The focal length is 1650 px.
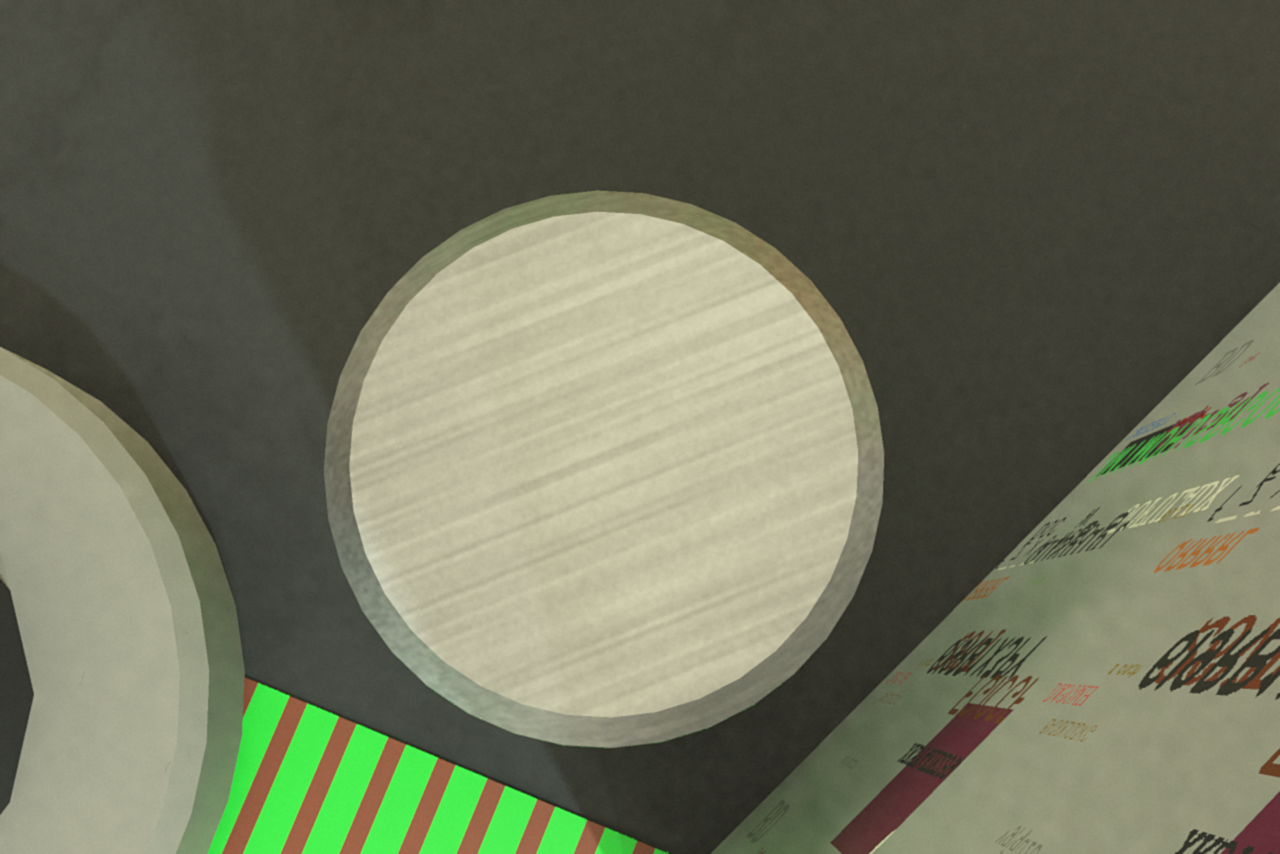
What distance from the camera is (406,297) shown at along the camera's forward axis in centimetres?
21.8

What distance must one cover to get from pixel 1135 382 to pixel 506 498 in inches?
6.45

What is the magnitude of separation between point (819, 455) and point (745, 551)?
16 millimetres

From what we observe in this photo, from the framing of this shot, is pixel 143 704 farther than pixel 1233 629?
Yes

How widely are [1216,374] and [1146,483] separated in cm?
4.6

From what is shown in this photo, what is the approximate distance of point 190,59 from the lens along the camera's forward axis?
13.18 inches

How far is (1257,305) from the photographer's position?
328 mm

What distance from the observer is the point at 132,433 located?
0.312m

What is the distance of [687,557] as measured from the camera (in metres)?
0.212

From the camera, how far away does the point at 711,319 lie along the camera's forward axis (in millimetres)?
217

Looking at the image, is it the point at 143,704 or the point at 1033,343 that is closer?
the point at 143,704

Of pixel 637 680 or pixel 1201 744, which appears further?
pixel 637 680

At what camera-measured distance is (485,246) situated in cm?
21.8

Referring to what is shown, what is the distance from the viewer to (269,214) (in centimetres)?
33.1

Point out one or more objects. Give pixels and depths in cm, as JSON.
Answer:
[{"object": "can", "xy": [604, 469], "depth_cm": 21.4}]

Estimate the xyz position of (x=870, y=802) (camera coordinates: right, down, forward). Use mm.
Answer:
(32, 52, 229)

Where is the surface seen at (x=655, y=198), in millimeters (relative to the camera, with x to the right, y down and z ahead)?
(2, -31, 222)
